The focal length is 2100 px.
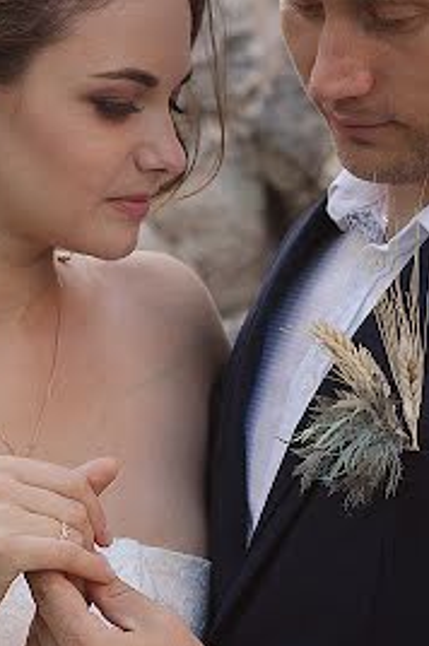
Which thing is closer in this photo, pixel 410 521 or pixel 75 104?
pixel 410 521

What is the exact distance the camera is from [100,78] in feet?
9.72

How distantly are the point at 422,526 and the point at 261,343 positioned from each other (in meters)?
0.54

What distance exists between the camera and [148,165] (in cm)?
297

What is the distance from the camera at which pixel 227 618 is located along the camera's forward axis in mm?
2669

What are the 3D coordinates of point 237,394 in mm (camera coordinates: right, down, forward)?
(32, 99, 2919)

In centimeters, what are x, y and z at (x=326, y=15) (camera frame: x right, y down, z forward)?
(13, -36, 248)

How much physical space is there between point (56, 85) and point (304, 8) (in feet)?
1.80

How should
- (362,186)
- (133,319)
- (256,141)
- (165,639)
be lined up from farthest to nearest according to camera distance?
(256,141), (133,319), (362,186), (165,639)

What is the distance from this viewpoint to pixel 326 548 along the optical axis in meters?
2.53

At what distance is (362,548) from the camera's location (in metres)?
2.50

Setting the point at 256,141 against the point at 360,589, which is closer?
the point at 360,589

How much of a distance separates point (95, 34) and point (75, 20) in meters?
0.03

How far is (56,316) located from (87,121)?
1.41 feet

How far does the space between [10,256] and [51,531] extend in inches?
32.3

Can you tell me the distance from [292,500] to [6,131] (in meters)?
0.77

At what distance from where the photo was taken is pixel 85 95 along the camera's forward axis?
117 inches

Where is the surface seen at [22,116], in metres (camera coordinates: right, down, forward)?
(-0.27, -0.29, 2.99)

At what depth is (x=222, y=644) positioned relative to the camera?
2683 mm

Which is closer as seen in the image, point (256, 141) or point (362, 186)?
point (362, 186)

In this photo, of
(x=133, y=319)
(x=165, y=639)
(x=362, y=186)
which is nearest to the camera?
(x=165, y=639)

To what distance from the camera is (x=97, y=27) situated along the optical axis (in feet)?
9.75

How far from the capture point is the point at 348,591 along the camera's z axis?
8.26ft
